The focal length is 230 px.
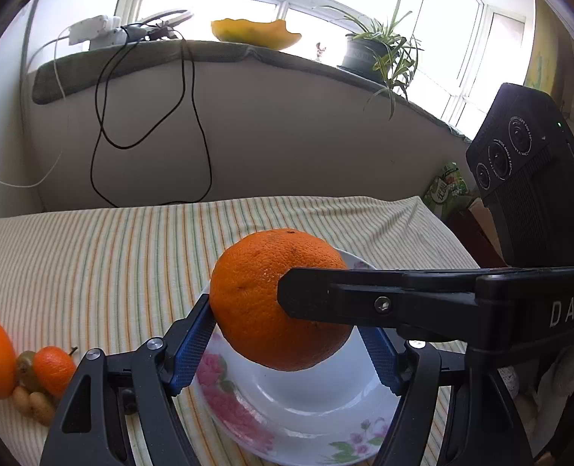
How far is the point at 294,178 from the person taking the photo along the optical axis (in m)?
0.525

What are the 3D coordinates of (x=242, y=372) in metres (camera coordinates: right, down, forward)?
(-0.029, 0.089, 0.127)

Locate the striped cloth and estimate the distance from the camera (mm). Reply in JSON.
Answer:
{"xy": [120, 256], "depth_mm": 172}

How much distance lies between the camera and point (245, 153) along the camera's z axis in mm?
438

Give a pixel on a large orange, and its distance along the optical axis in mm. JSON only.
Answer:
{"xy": [252, 301], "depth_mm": 86}

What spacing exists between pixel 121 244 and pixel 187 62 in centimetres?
29.5

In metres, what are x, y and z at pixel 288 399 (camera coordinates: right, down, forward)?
(0.001, 0.111, 0.126)

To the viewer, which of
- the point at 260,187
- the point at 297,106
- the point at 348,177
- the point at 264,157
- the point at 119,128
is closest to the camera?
the point at 119,128

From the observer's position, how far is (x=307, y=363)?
8.7cm

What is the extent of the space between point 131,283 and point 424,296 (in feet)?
0.653

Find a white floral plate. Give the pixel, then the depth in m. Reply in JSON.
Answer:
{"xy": [310, 406], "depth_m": 0.124}

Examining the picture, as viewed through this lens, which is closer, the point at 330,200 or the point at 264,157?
the point at 330,200

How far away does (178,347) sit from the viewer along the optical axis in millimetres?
69

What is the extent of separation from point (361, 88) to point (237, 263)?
0.482m

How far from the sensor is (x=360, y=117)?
459mm

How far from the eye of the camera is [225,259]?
0.327 feet

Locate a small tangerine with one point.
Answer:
[52,367]

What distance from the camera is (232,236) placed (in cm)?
23.1

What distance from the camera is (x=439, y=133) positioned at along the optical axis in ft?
1.837

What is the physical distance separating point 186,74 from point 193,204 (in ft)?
0.760

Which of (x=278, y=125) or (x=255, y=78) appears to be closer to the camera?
(x=255, y=78)
